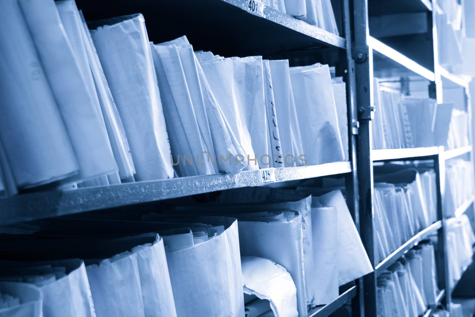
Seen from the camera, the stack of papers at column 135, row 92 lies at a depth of 133.1 cm.
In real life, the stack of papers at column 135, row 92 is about 31.0 cm long.
